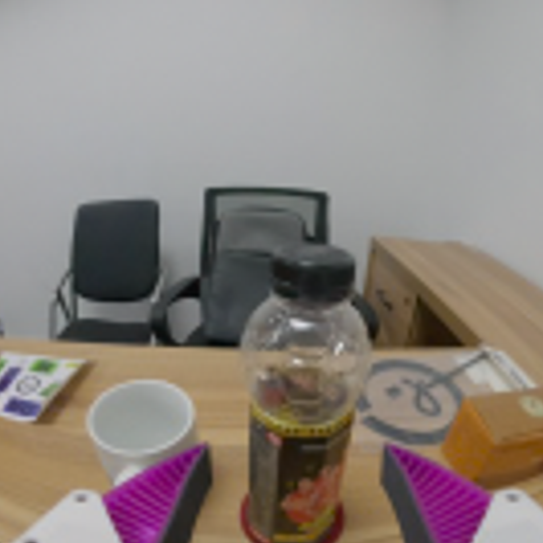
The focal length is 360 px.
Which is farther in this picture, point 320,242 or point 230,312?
point 320,242

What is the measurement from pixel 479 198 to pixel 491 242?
20.7cm

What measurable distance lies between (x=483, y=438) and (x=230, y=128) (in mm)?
1444

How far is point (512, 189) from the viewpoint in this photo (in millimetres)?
1053

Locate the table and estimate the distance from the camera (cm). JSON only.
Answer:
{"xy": [26, 442], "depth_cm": 29.0}

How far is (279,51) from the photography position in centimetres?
132.1

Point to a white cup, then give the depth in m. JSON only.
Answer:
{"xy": [144, 414], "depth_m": 0.287}

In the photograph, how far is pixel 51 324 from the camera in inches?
47.07

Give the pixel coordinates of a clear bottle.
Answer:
(308,393)

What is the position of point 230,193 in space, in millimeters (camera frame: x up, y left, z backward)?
(268, 141, -1200)

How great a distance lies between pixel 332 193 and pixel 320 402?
4.787 ft

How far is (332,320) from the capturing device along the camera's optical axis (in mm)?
166

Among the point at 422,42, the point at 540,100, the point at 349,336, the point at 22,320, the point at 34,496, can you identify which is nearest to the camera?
the point at 349,336

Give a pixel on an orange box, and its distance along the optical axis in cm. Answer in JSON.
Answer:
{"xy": [524, 430], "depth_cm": 23.8}

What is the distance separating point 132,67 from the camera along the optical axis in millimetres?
1294

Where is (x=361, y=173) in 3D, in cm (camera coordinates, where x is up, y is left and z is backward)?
(44.5, -38.9, -151.6)

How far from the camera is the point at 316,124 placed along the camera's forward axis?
143.9 centimetres

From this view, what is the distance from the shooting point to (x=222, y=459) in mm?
313

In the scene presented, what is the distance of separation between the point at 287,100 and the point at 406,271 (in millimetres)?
918

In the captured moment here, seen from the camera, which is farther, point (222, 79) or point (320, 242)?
point (222, 79)

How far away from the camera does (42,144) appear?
1358 mm
